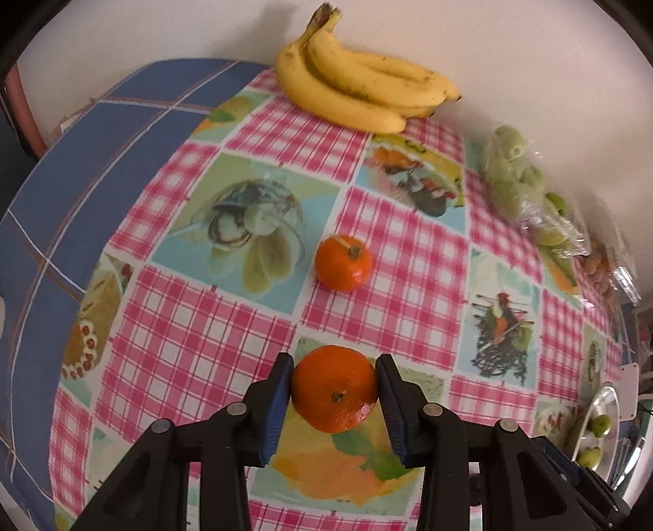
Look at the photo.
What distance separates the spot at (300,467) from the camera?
approximately 124 mm
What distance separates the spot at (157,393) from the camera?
approximately 125 mm
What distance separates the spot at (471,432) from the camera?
approximately 57 mm
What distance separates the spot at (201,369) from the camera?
approximately 138 mm
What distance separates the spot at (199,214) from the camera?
approximately 179 mm
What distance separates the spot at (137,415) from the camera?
approximately 114 mm
